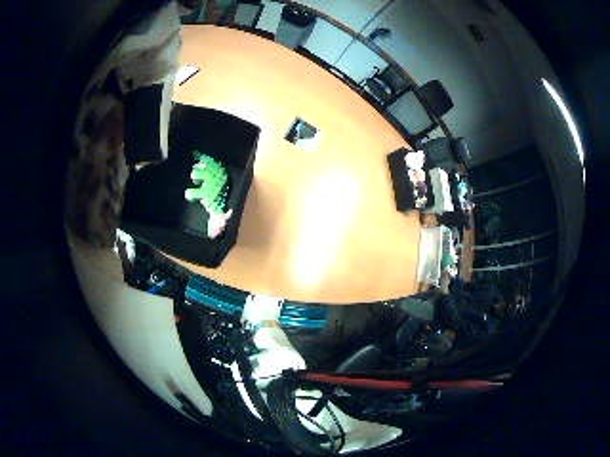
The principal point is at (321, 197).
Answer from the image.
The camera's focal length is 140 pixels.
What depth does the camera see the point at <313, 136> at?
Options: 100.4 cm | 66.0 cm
66.0 cm

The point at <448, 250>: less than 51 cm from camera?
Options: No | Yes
No

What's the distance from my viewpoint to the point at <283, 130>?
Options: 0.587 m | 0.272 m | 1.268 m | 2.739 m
0.587 m

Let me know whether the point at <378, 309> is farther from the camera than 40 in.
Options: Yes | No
Yes

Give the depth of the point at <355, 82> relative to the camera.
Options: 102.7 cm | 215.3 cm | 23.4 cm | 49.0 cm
215.3 cm

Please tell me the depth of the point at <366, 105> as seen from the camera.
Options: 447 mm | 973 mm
973 mm

